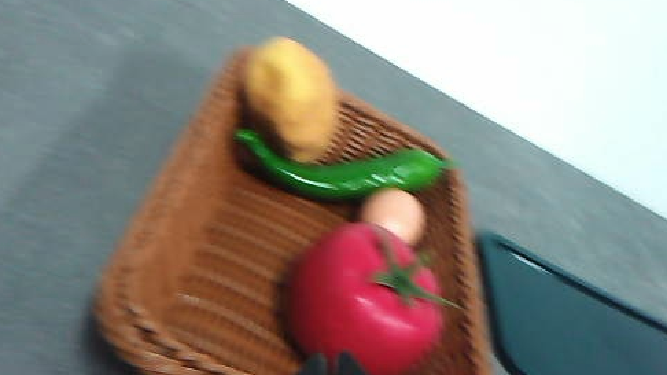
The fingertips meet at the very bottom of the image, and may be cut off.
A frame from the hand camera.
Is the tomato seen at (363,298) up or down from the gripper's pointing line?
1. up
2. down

2

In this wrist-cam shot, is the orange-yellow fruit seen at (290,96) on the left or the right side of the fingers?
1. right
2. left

2

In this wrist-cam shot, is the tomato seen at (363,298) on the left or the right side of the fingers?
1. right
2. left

1

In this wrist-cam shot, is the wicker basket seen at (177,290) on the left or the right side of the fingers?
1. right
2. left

2

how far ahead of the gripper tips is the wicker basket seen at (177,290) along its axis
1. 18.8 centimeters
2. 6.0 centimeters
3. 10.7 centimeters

1

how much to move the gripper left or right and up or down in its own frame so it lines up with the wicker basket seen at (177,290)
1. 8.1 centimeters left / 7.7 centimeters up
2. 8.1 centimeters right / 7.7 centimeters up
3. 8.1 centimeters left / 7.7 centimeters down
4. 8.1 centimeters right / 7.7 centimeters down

3

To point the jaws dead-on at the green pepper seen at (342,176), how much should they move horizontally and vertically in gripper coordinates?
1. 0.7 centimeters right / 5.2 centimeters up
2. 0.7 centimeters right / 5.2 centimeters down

2

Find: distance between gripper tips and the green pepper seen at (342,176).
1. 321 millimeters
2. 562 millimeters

1

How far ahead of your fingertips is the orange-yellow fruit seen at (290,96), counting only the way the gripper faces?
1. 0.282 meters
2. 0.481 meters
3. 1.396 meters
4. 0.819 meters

1

